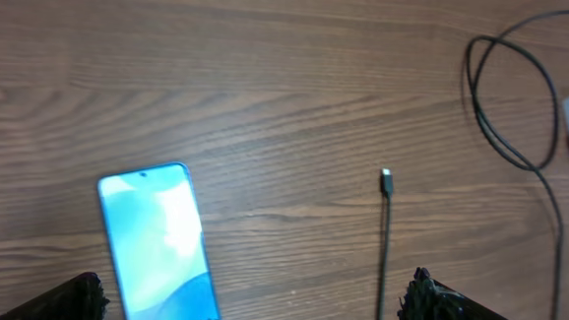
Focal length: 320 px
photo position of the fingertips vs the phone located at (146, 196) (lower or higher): lower
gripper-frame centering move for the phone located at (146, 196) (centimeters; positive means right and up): [-9.8, -6.5]
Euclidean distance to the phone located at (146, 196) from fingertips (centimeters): 20.8
